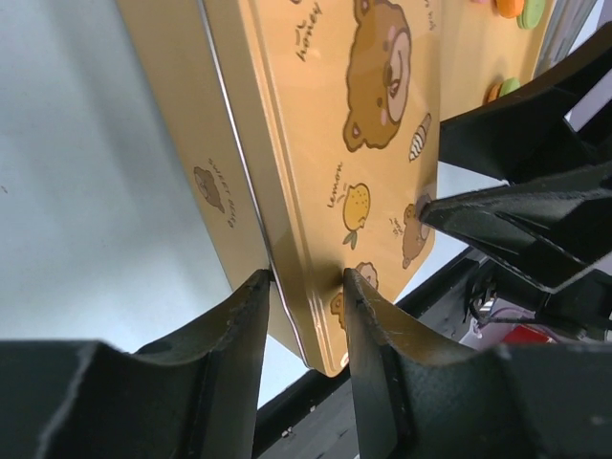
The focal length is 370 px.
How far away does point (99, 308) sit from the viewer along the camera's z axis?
0.474ft

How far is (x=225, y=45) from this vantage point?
0.301 feet

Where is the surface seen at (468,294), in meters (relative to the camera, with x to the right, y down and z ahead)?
(0.204, 0.079, 0.477)

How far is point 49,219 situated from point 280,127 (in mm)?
85

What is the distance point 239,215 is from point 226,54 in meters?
0.058

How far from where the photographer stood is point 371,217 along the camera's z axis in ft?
0.518

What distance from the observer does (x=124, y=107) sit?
0.129 meters

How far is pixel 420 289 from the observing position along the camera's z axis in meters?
0.381

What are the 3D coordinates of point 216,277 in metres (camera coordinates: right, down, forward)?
(-0.045, 0.022, 0.181)

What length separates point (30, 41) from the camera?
0.347 ft

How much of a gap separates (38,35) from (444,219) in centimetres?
17.5

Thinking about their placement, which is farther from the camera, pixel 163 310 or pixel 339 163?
pixel 163 310

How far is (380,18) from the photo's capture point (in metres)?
0.123

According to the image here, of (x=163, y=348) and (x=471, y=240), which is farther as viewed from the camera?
(x=471, y=240)

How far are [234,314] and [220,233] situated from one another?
0.220 feet

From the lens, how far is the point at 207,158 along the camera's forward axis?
12.8 cm

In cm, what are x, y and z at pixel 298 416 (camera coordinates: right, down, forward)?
(-0.8, 14.1, 28.5)

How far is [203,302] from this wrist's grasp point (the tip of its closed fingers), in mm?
60

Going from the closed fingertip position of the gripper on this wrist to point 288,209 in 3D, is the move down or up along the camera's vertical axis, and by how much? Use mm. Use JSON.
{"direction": "up", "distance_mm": 25}

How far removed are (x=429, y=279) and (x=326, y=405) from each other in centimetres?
16.9

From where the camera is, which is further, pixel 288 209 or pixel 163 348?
pixel 288 209

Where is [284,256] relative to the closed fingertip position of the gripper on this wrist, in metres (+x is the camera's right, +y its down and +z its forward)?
(-0.007, -0.009, -0.018)

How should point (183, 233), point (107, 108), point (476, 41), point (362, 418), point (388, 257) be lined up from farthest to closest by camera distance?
point (476, 41), point (388, 257), point (183, 233), point (107, 108), point (362, 418)

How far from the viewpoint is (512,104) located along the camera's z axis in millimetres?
211

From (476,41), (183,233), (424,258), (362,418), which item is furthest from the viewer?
(476,41)

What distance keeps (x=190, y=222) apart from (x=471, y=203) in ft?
0.425

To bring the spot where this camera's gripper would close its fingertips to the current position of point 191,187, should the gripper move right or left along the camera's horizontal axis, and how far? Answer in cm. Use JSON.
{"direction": "left", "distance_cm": 4.6}
